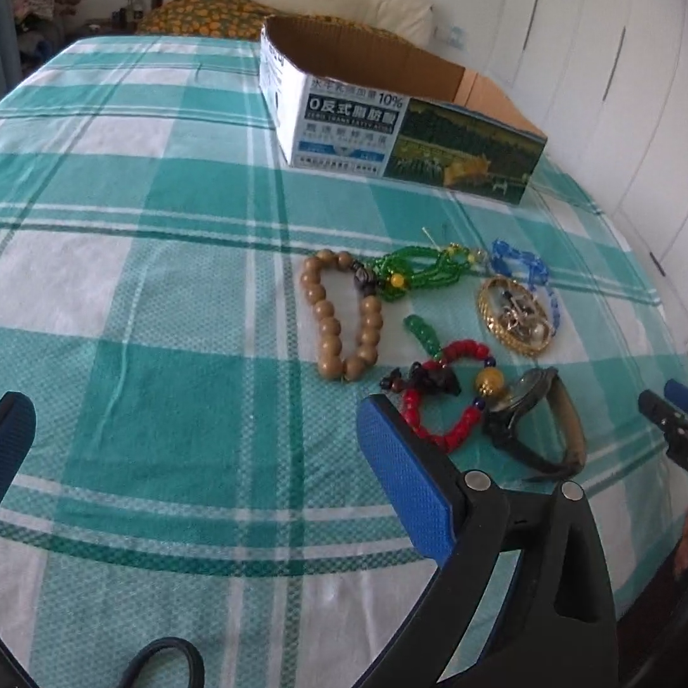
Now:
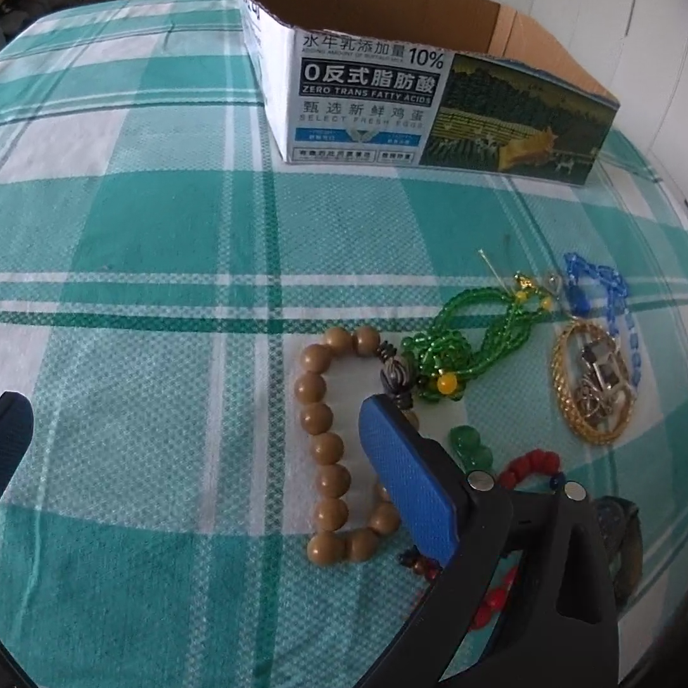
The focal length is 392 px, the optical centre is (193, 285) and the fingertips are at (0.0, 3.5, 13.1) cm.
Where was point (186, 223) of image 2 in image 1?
[224, 191]
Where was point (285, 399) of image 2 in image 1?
[294, 286]
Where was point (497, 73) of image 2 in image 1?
[441, 113]
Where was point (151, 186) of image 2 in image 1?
[198, 168]
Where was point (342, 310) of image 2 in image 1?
[328, 246]
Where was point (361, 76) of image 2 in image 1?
[346, 109]
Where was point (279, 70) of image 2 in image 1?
[293, 101]
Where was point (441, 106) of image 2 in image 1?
[399, 134]
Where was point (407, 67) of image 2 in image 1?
[377, 105]
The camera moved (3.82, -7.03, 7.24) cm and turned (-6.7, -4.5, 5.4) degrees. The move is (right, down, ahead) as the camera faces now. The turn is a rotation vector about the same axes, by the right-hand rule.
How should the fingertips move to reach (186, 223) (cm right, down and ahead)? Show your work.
Same point in image 1: (224, 191)
Lens distortion: small
With the camera's turn undone = (224, 191) rotated by (6.7, 4.5, -5.4) degrees = (245, 136)
Shift in y = 136 - 223 = -87 px
Pixels from centre = 136 - 285 = -149 px
Depth = (focal length * move down - pixels from centre * move ahead) / shift = (392 * (-7.03) - (-149) * 7.24) / (-87) = (-2755.76 - (-1078.76)) / (-87) = -1677 / (-87) = 19.3 cm
Right of the camera = (x - centre x) * depth / focal length = (186 - 193) * 19.3 / 392 = -0.3 cm
Down from the camera = (y - centre y) * depth / focal length = (223 - 285) * 19.3 / 392 = -3.1 cm
Offset = (right, down, depth) - fingertips = (-0.3, -3.1, 19.3) - (0.0, 3.5, 13.1) = (-0.3, -6.6, 6.2) cm
Between the fingers? no
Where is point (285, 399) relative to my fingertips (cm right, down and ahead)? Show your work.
Same point in image 1: (294, 286)
Lens distortion: small
With the camera's turn undone = (294, 286) rotated by (6.7, 4.5, -5.4) degrees = (326, 228)
Shift in y = 228 - 399 = -171 px
Pixels from centre = 228 - 285 = -57 px
Depth = (focal length * move down - pixels from centre * move ahead) / shift = (392 * (-7.03) - (-57) * 7.24) / (-171) = (-2755.76 - (-412.68)) / (-171) = -2343.08 / (-171) = 13.7 cm
Right of the camera: about 3.4 cm
Down from the camera: about 4.2 cm
Offset = (right, down, depth) - fingertips = (3.4, 4.2, 13.7) - (0.0, 3.5, 13.1) = (3.4, 0.7, 0.6) cm
Between the fingers? maybe
